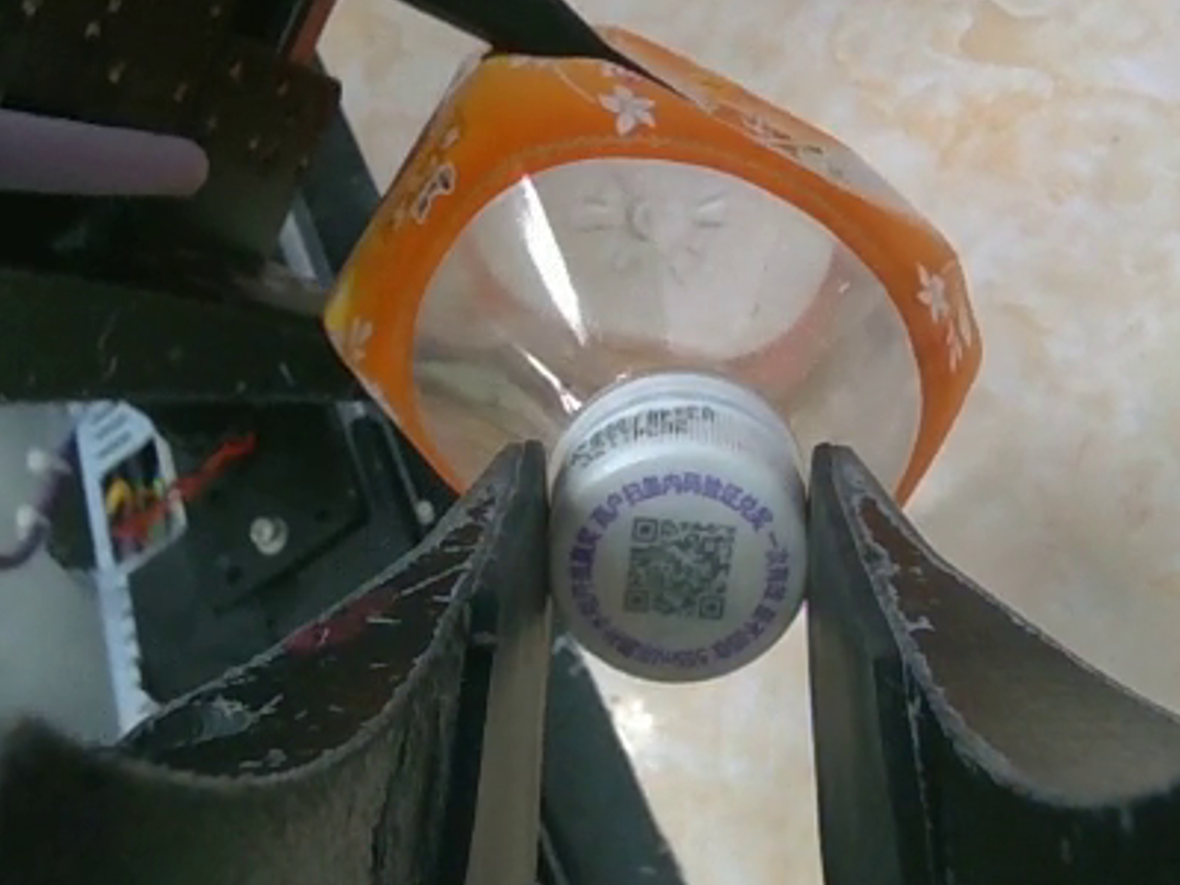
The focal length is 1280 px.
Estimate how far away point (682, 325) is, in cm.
18.0
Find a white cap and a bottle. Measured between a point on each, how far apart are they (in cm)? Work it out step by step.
White cap: pixel (679, 497), depth ≈ 13.5 cm
Bottle: pixel (644, 290), depth ≈ 18.0 cm
Difference in the image plane ≈ 2.3 cm
Depth difference = 18.0 − 13.5 = 4.5 cm
Distance = √(difference in the image plane² + depth difference²) = √(2.3² + 4.5²) = 5.1 cm
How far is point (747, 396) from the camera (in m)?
0.148
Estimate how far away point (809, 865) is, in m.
0.352
